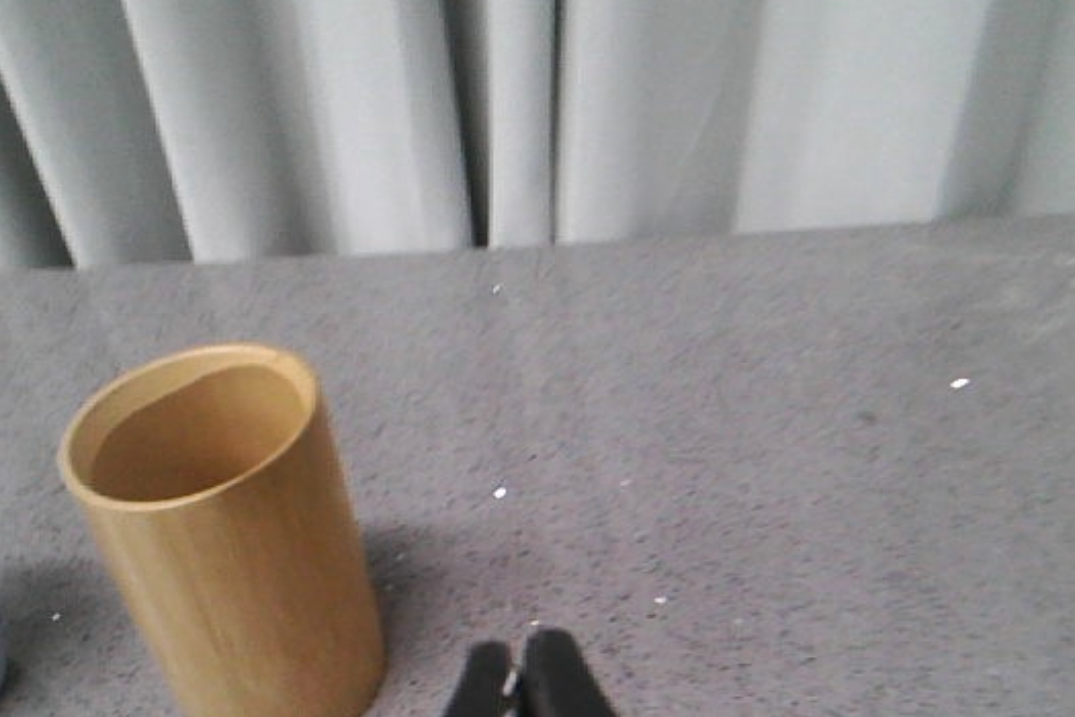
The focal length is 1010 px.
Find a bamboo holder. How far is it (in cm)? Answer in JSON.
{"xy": [197, 461], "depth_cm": 36.3}
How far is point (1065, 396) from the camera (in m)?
0.489
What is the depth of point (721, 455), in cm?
47.7
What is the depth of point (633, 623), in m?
0.402
